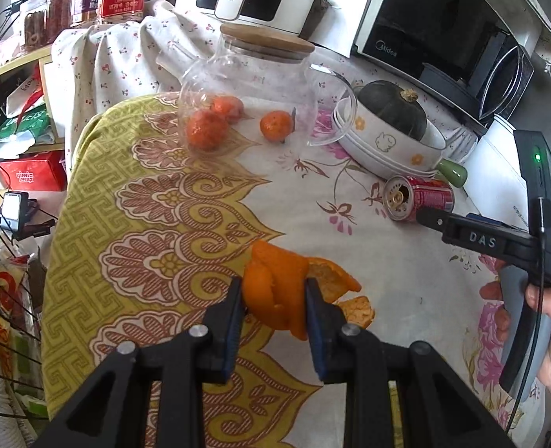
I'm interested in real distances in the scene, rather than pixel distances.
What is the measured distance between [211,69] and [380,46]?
0.253 m

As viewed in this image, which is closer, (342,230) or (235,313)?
(235,313)

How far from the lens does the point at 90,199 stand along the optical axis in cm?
15.4

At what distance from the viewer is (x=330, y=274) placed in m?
0.121

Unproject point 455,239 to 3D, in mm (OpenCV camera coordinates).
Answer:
(133, 11, 142)

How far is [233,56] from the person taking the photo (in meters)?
0.154

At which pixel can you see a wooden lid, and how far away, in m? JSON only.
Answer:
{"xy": [268, 39], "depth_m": 0.141}

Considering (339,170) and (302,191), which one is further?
(339,170)

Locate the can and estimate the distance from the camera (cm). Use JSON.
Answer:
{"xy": [421, 198], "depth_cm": 21.2}

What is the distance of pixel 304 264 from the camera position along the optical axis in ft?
0.380

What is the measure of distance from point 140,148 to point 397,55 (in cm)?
36.7

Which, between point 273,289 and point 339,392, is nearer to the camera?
point 273,289

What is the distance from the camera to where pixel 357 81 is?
0.327m

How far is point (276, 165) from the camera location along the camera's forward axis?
24.0cm

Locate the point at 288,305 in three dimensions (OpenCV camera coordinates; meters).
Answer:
(0.005, 0.035, 0.099)

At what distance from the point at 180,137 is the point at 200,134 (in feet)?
0.086

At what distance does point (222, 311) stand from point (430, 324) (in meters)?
0.190

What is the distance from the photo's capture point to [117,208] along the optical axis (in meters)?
0.158

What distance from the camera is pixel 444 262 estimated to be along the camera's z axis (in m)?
0.225
